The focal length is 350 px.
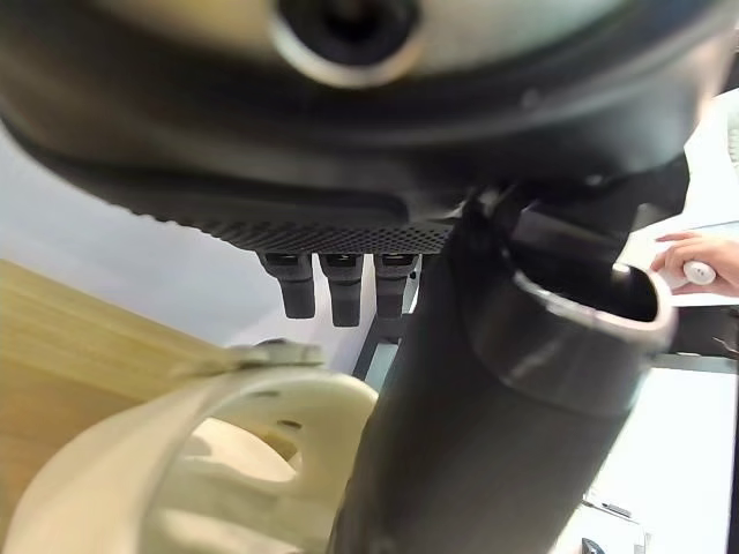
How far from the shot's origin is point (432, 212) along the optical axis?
2.58 inches

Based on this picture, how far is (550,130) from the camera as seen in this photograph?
50 millimetres

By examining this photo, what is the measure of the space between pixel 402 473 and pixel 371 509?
1.6cm

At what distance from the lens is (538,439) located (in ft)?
0.201

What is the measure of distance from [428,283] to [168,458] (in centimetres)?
9.5

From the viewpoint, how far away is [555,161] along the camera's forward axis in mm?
53

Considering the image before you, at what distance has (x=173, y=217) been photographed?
0.212ft

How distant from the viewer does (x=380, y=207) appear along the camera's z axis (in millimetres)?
63

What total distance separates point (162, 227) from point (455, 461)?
0.257m

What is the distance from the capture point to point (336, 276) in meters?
0.142

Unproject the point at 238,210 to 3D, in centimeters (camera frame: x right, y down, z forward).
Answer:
(-2.7, -1.5, 6.3)

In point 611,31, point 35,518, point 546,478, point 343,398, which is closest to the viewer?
point 611,31

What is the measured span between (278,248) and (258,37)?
0.172 ft

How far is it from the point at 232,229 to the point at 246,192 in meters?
0.018

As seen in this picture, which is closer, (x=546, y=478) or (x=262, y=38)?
(x=262, y=38)

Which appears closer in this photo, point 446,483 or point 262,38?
point 262,38

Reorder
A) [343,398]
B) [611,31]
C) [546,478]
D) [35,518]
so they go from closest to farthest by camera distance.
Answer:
[611,31], [546,478], [35,518], [343,398]

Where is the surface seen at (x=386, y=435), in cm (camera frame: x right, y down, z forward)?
(0.0, 3.2, 7.8)

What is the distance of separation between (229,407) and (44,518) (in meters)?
0.054

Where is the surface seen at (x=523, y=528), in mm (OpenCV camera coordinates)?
(28, 48, 71)

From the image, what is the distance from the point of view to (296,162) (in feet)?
0.182

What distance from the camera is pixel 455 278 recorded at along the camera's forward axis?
6.2cm
